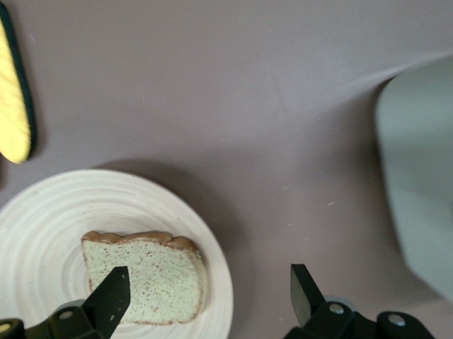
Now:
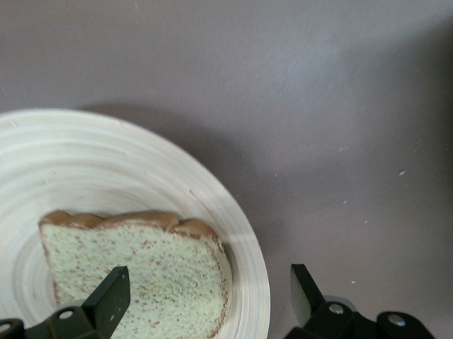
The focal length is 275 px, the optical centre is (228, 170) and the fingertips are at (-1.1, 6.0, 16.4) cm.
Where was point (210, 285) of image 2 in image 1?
[190, 281]
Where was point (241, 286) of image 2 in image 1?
[213, 282]
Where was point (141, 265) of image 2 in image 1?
[146, 268]
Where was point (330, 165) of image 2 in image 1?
[277, 198]
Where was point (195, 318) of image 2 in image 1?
[181, 304]
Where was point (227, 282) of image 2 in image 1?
[202, 280]
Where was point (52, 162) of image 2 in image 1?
[90, 200]
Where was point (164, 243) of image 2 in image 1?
[160, 253]
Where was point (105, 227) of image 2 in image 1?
[123, 242]
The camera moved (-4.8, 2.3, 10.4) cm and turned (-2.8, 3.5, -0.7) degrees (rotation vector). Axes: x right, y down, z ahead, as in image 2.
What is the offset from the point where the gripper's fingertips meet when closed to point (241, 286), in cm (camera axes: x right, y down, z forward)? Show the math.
In image 1: (213, 282)
Lens distortion: small
Without the rotation = (213, 282) rotated by (2.8, -3.5, 0.7) degrees = (195, 267)
Parallax in x = 195 - 241 = -46 px
Pixels from centre = 195 - 228 = -33 px
Depth = (focal length × move right - pixels from centre × move ahead) / parallax = (275 × (-4.8) - (-33) × 10.4) / (-46) = (-1320 - (-343.2)) / (-46) = -976.8 / (-46) = 21.2 cm
Right of the camera = (x - centre x) × depth / focal length = (241 - 228) × 21.2 / 275 = 1.0 cm
Down from the camera = (y - centre y) × depth / focal length = (286 - 170) × 21.2 / 275 = 8.9 cm
From the fingertips = (right, down, depth) - fingertips = (1.0, 8.9, 21.2) - (-1.1, 6.0, 16.4) = (2.1, 2.9, 4.8) cm
Would the fingertips close on that exact spot? no
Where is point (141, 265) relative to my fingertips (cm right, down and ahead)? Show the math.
In image 1: (146, 268)
Lens distortion: small
Without the rotation = (146, 268) rotated by (2.8, -3.5, 0.7) degrees = (128, 254)
Parallax in x = 128 - 141 = -13 px
Pixels from centre = 128 - 228 = -100 px
Depth = (focal length × move right - pixels from centre × move ahead) / parallax = (275 × (-4.8) - (-100) × 10.4) / (-13) = (-1320 - (-1040)) / (-13) = -280 / (-13) = 21.5 cm
Right of the camera = (x - centre x) × depth / focal length = (141 - 228) × 21.5 / 275 = -6.8 cm
Down from the camera = (y - centre y) × depth / focal length = (265 - 170) × 21.5 / 275 = 7.4 cm
From the fingertips = (right, down, depth) - fingertips = (-6.8, 7.4, 21.5) - (-1.1, 6.0, 16.4) = (-5.7, 1.4, 5.1) cm
Would the fingertips close on that exact spot? no
